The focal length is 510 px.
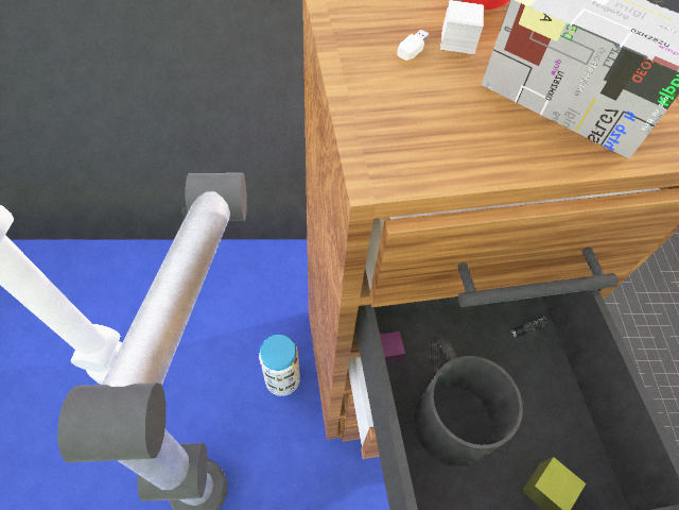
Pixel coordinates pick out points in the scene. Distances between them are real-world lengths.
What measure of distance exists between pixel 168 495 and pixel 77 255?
630 mm

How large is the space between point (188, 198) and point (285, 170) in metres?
0.467

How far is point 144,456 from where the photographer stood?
1.585 ft

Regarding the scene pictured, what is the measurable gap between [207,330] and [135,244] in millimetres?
272

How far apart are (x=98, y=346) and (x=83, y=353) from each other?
25 millimetres

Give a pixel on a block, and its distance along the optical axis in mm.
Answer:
(393, 347), 547 mm

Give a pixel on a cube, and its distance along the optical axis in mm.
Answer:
(554, 486), 474 mm

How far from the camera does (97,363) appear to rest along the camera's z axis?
34.48 inches

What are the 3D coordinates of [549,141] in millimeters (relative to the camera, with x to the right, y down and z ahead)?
(154, -83, 377)

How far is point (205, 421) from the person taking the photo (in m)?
0.941

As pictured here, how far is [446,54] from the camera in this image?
0.424 meters

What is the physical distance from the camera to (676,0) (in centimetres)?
153.7

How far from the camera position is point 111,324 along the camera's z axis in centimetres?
103.1

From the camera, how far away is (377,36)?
43.2cm

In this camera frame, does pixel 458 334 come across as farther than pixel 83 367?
No

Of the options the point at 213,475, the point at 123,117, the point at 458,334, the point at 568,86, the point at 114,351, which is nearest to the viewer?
the point at 568,86

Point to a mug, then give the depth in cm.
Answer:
(466,407), 53.9 cm

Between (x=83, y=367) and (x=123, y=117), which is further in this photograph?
(x=123, y=117)

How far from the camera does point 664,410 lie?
68.10 inches

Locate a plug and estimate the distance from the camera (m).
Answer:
[412,45], 0.412 m

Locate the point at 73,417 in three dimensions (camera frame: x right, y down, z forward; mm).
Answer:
(-244, 148, 471)
